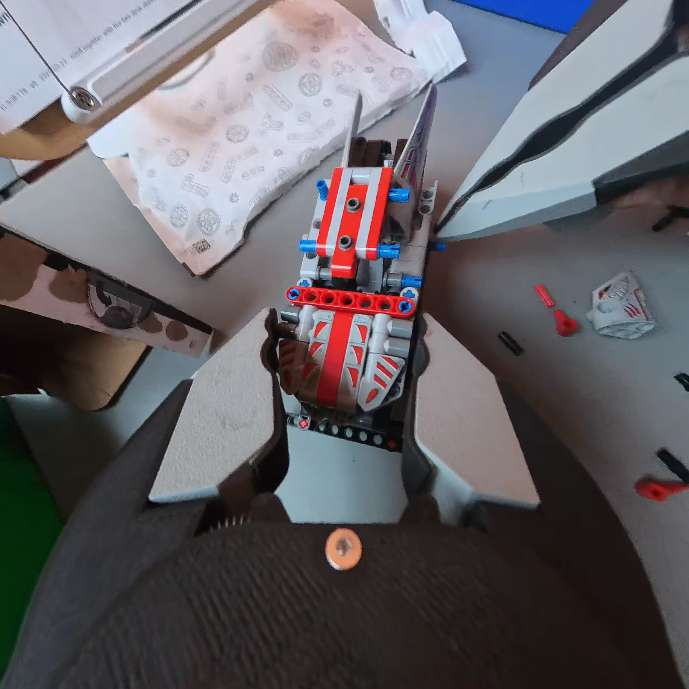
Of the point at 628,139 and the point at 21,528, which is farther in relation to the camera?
the point at 21,528

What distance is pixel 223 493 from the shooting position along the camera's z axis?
0.206 ft

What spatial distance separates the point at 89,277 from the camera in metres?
0.129

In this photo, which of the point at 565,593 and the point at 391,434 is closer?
the point at 565,593

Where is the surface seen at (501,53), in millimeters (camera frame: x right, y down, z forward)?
(131, -243, 246)

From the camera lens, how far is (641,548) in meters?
0.144

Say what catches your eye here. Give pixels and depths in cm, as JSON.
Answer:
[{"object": "grey stickered panel", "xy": [620, 311], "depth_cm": 16.3}, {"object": "blue pin", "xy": [438, 247], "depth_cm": 15.6}]

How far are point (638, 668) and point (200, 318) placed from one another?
0.238 metres

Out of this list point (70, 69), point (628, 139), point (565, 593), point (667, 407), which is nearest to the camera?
point (565, 593)

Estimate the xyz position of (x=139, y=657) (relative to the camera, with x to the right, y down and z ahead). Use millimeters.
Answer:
(-27, 41, 40)

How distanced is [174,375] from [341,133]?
0.731 ft

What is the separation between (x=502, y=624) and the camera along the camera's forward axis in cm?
4.3

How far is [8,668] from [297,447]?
0.140m

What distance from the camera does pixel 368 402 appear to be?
0.113 meters

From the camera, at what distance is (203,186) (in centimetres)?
23.2

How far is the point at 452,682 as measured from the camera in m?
0.038

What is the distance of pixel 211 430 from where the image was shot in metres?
0.076

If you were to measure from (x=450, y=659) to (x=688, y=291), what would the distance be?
0.786 feet
